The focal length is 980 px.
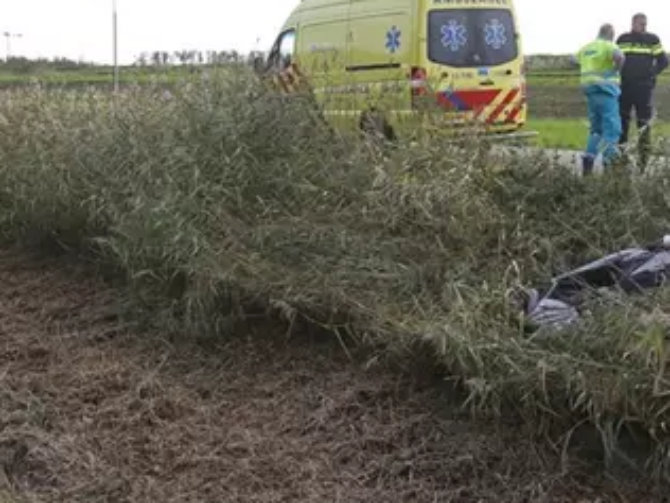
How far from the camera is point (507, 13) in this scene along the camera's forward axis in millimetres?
12047

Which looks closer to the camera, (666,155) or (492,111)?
(666,155)

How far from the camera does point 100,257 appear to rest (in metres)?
8.51

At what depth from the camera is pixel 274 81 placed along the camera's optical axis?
345 inches

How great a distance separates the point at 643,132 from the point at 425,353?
3.12 metres

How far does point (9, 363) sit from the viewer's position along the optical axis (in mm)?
6934

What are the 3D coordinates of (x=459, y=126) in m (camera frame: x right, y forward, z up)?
(1.00, 7.99, 1.01)

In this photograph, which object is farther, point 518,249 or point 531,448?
point 518,249

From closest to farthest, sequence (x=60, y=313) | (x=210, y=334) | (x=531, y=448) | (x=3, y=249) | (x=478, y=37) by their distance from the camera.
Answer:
(x=531, y=448) → (x=210, y=334) → (x=60, y=313) → (x=3, y=249) → (x=478, y=37)

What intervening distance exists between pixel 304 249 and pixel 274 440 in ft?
6.33

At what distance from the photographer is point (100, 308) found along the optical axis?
7.81 metres

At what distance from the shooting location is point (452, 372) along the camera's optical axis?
515cm

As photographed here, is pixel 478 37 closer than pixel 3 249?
No

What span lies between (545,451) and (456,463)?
43 centimetres

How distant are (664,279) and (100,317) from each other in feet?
14.3

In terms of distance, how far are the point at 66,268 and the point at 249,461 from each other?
447cm

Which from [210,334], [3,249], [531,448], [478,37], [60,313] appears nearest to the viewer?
[531,448]

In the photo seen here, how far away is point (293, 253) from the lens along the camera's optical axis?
6991 millimetres

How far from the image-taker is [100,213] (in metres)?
8.58

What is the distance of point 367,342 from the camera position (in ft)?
18.9

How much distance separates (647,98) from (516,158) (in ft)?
15.7

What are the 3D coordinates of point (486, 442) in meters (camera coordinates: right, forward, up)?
(0.73, 4.77, -0.92)

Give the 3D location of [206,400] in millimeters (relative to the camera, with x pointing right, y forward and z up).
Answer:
(-797, 6079, -920)
